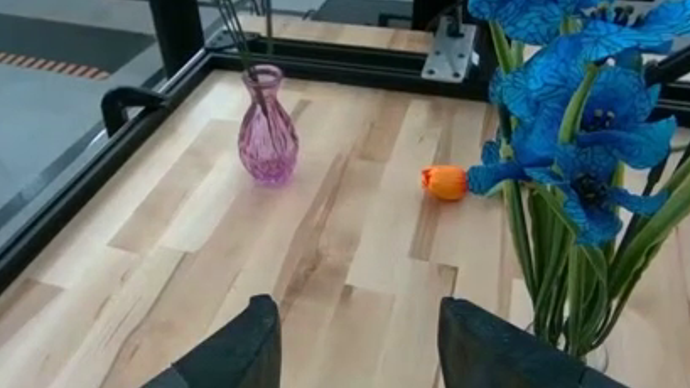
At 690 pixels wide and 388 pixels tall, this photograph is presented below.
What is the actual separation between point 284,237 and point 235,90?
11.08 inches

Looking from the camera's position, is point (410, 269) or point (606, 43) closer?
point (606, 43)

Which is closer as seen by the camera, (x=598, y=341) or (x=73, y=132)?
(x=598, y=341)

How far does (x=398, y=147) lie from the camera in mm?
601

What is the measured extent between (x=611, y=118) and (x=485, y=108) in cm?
53.5

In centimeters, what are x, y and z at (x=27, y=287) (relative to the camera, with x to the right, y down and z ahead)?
(-27.0, 7.9, 44.3)

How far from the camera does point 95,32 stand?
2.94 meters

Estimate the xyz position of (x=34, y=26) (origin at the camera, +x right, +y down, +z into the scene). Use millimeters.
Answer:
(-1743, -942, 3001)

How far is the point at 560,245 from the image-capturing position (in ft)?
0.63

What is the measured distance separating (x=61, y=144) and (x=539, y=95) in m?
2.33

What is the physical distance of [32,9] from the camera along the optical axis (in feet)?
10.46

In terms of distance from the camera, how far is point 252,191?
0.54m

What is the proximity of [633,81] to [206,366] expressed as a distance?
0.12 meters

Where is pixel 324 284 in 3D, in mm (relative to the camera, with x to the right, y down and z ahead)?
(-17, 75, 450)

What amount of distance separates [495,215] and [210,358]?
1.534 ft

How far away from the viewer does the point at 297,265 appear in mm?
466

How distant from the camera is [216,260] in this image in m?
0.47

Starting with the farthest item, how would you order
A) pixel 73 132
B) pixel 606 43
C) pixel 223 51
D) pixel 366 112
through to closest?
pixel 73 132 → pixel 223 51 → pixel 366 112 → pixel 606 43

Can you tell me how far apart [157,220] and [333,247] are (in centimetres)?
17.1

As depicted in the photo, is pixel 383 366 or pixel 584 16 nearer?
pixel 584 16

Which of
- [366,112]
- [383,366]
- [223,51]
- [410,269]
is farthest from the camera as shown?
[223,51]

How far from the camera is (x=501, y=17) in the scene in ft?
0.53

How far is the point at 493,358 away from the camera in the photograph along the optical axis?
8.0 cm
